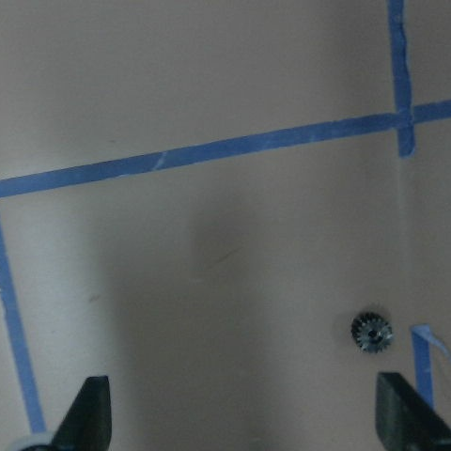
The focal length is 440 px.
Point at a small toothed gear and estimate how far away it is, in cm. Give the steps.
Pixel: (371, 331)
Edge pixels: (356, 317), (386, 347)
Apparent size = √((386 - 356)² + (347 - 317)²) = 42 px
Actual size ≈ 2.6 cm
Depth = focal length × actual size / apparent size = 440 × 2.6 / 42 = 27.2 cm
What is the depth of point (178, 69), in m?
0.241
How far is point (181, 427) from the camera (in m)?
0.275
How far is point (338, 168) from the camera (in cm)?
24.9
